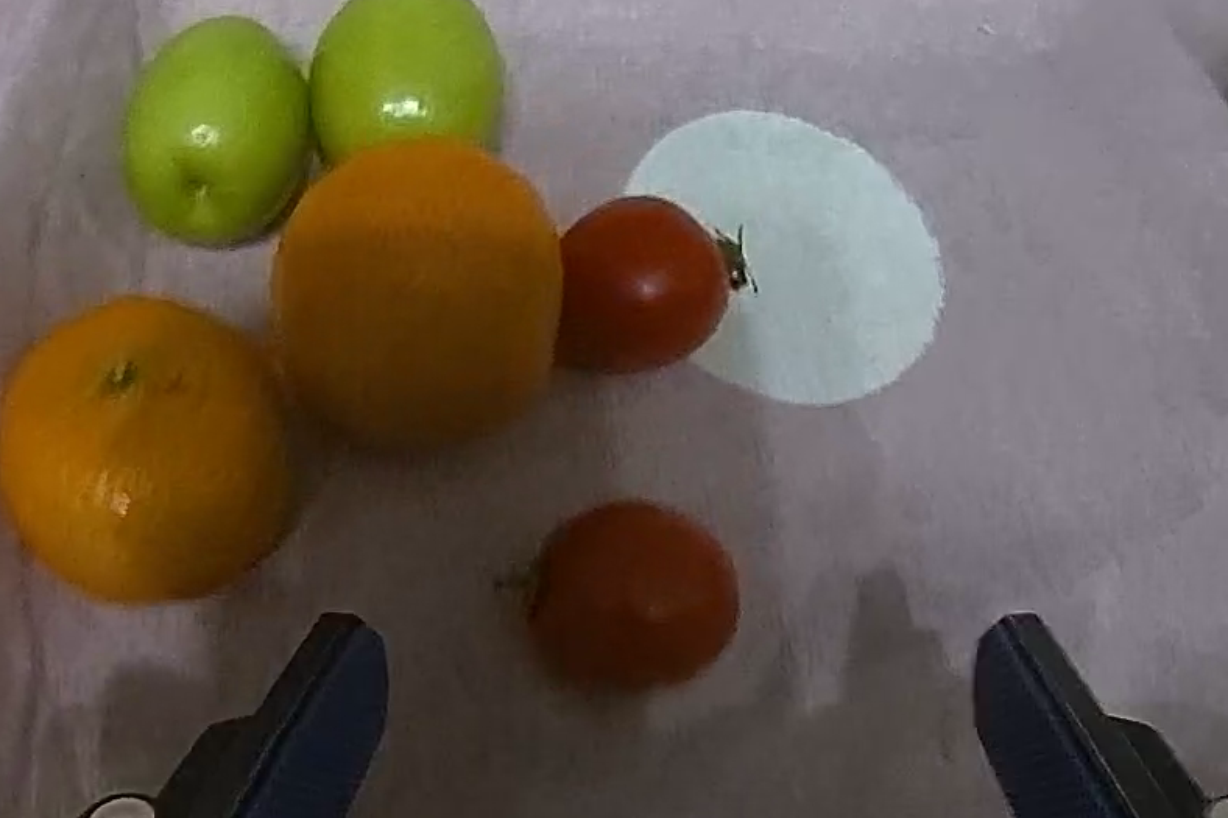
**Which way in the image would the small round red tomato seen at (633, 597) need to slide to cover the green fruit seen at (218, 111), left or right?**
Left

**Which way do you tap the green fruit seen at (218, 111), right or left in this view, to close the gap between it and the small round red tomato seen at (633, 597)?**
Right

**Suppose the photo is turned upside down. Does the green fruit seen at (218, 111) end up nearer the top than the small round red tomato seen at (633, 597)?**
No

